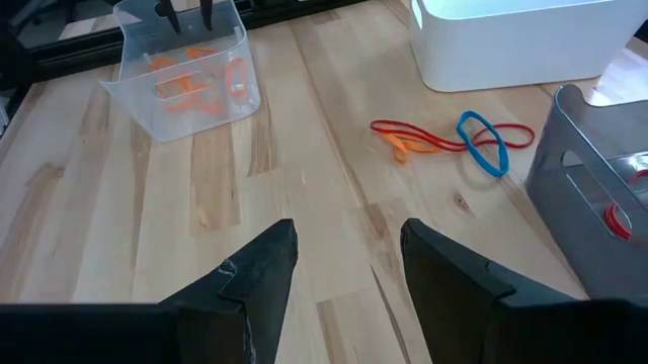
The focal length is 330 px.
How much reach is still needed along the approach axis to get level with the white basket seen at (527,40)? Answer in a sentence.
Depth-wise, along the approach, the white basket seen at (527,40) lies in front of the fingers by 21.8 centimetres.
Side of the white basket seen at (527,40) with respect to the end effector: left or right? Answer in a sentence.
In this image, the white basket seen at (527,40) sits on the gripper's right.
